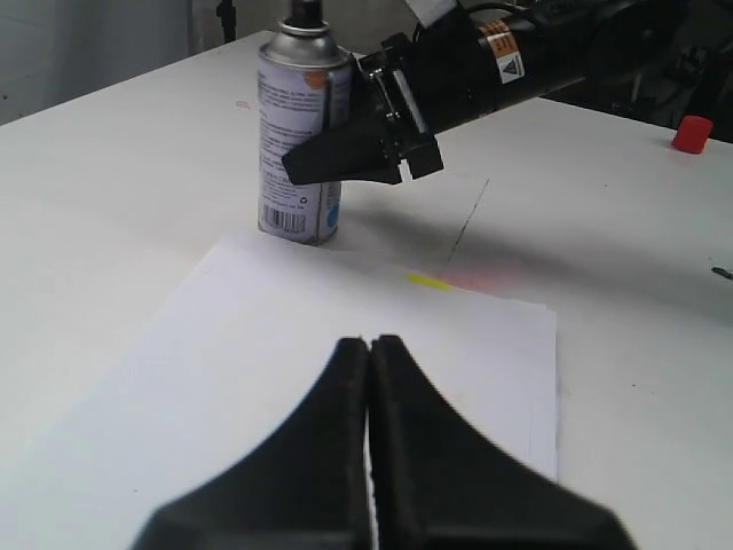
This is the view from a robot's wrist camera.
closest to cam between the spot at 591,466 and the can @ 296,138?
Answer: spot at 591,466
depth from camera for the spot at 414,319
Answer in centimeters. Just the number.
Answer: 36.0
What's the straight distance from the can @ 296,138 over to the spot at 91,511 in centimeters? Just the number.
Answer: 22.9
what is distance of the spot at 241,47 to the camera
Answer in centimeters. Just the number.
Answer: 79.9
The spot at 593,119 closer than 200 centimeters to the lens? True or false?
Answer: true
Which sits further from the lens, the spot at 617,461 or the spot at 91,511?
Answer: spot at 617,461
